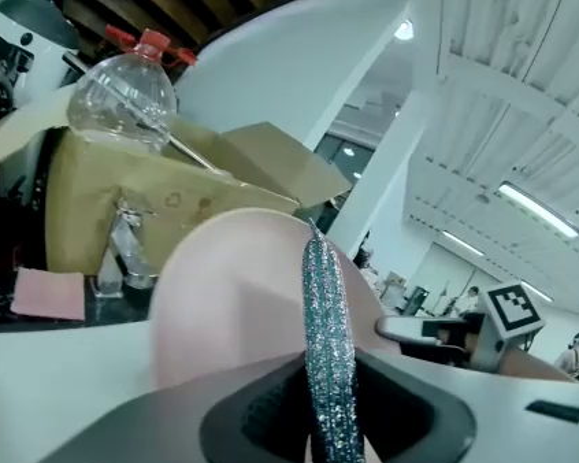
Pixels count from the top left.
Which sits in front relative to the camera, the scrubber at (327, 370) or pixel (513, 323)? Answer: The scrubber at (327, 370)
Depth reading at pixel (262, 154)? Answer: 79.6 cm
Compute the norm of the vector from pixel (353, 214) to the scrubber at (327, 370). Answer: 158.4 cm
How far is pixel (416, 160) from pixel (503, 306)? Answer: 354.1 cm
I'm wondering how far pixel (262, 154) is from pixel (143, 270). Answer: 66.8 cm
